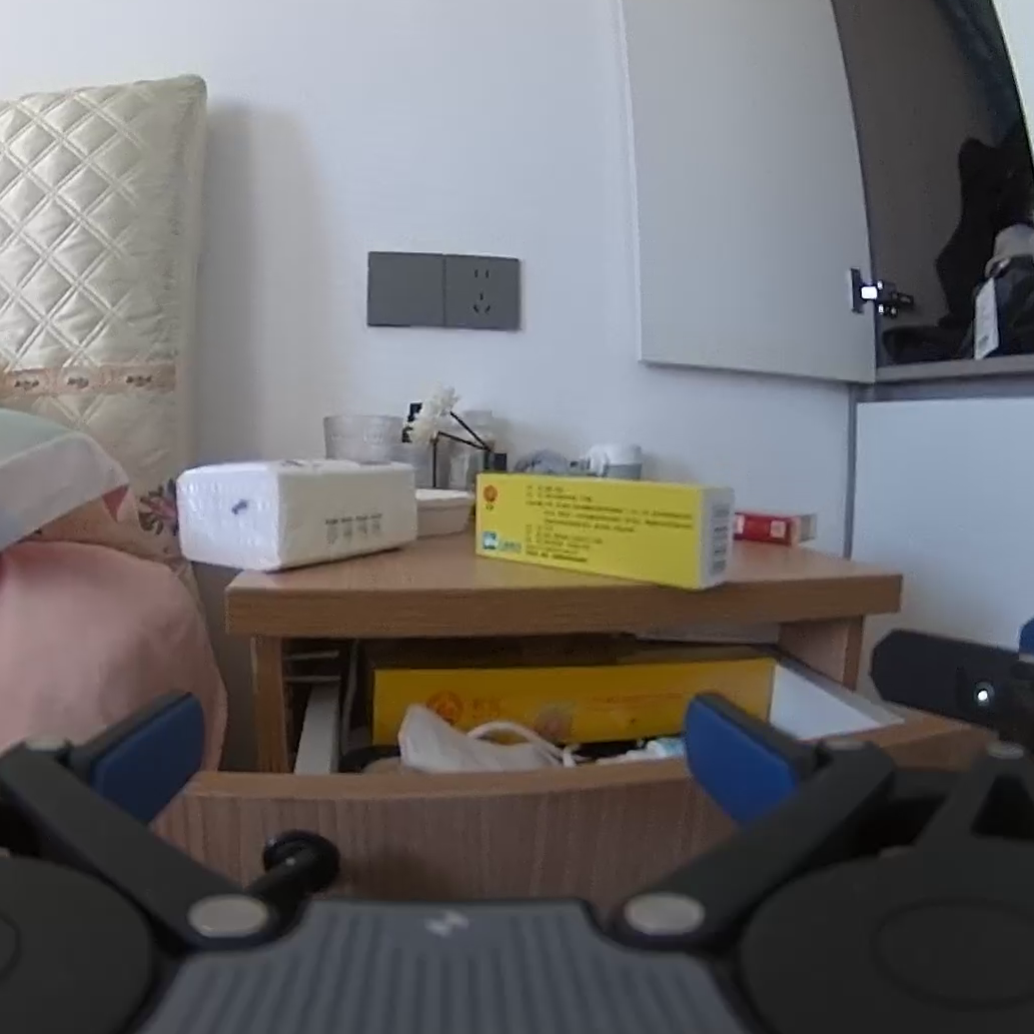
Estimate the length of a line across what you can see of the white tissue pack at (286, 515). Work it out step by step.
Actual size ≈ 15.8 cm
Endpoints: (179, 521), (416, 509)
Size in pixels = sqrt((416 - 179)^2 + (521 - 509)^2) = 237 px
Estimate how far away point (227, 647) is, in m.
0.794
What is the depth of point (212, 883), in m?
0.064
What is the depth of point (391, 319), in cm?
80.7
